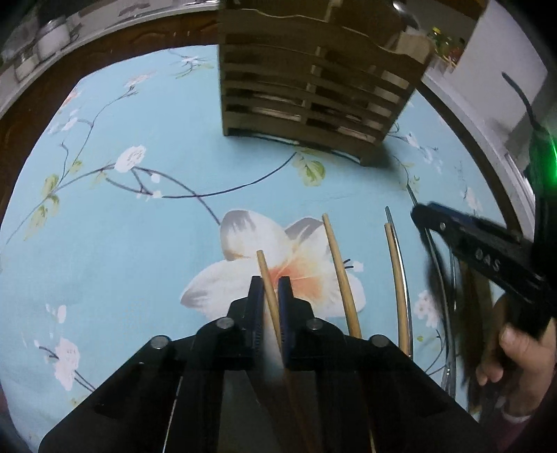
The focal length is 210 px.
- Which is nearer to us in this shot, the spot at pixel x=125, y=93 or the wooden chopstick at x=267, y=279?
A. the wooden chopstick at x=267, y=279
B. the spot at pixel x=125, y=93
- A.
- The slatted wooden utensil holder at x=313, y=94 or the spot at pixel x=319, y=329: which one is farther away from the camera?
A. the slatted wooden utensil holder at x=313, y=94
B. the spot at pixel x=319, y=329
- A.
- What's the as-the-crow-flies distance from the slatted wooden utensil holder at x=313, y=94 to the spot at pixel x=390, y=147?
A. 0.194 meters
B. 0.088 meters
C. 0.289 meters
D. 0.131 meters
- D.
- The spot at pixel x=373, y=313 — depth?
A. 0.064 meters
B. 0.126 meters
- B.
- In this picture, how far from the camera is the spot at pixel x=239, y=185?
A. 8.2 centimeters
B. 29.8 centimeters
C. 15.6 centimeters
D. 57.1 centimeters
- C.
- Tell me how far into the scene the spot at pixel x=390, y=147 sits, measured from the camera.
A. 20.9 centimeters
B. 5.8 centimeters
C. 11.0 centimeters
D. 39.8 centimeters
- A.
